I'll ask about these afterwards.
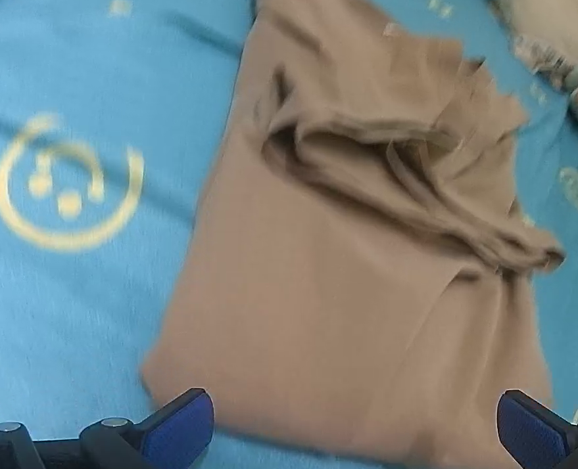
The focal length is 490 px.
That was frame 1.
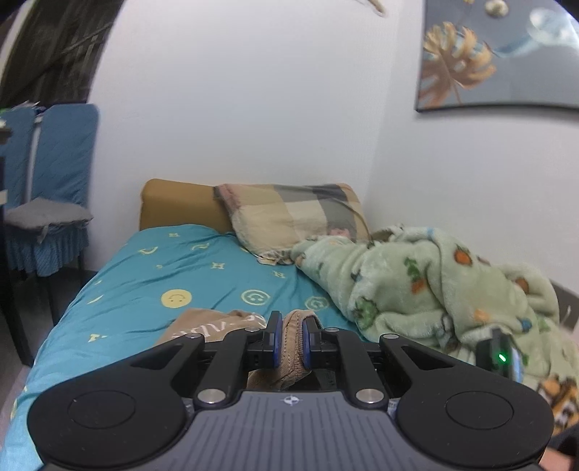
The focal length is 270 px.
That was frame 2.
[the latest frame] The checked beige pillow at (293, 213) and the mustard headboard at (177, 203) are 48.4 cm apart.
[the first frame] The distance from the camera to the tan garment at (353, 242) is 24.9 cm.
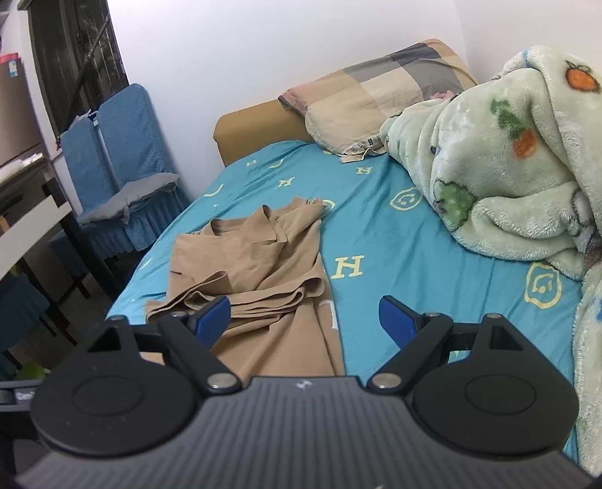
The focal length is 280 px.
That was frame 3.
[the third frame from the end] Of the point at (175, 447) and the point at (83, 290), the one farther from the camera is the point at (83, 290).
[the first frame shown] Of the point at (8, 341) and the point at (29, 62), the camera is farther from the point at (29, 62).
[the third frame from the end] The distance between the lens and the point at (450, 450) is 22.4 cm.
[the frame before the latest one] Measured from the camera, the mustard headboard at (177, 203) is 103.6 cm away.
